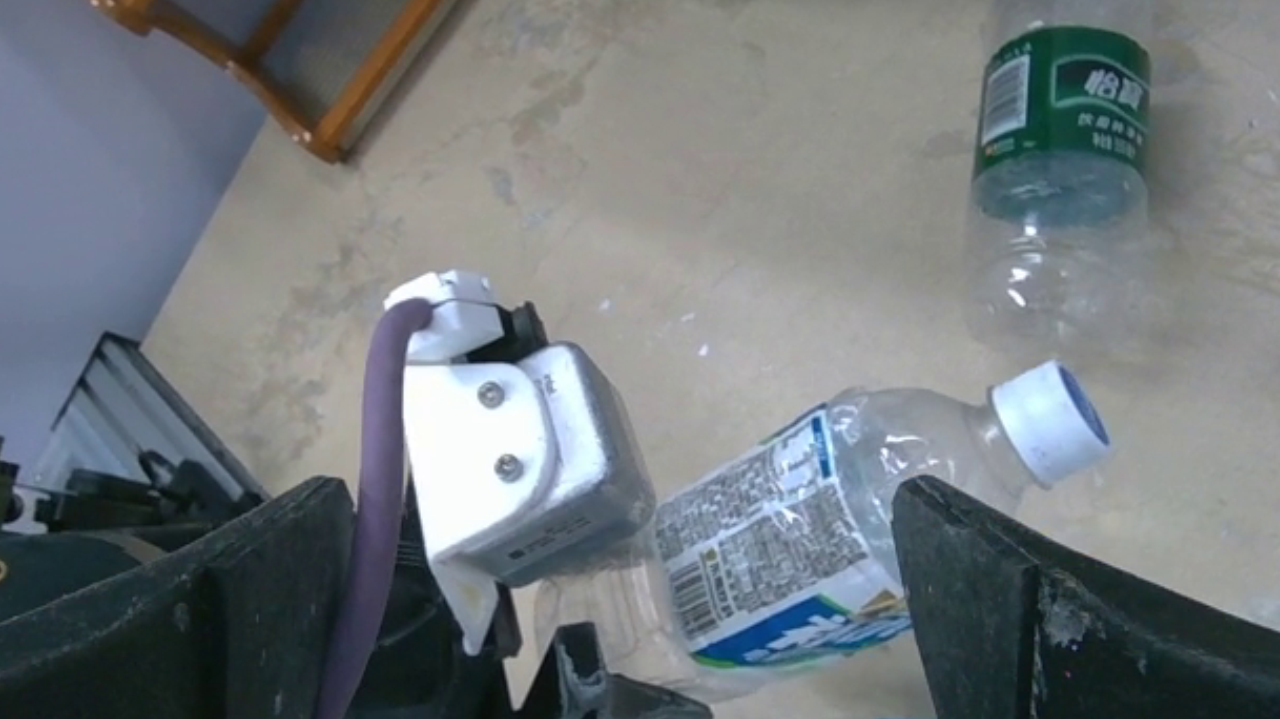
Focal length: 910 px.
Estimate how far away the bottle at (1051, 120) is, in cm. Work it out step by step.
Real span ≈ 6.1 cm
Edge pixels: (980, 120), (1148, 120)
Span in the image = 1148 − 980 = 168 px
Depth = focal length × real span ÷ span in the image = 910 × 6.1 ÷ 168 = 33.0 cm
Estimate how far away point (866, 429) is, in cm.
24.5
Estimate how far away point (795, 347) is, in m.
0.439
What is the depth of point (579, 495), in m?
0.185
